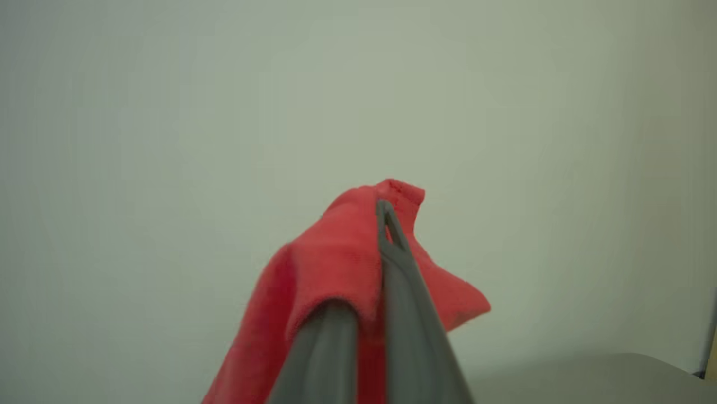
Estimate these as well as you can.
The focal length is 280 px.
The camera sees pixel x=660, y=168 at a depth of 633 mm.
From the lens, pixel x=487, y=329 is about 661 mm away.
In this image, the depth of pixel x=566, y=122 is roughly 610 mm.
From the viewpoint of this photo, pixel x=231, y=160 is 504 mm away.
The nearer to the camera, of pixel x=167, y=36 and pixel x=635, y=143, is pixel x=167, y=36.
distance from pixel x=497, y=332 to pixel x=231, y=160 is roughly 706 mm
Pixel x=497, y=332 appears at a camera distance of 660 mm.
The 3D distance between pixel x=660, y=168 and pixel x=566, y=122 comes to 276 mm.
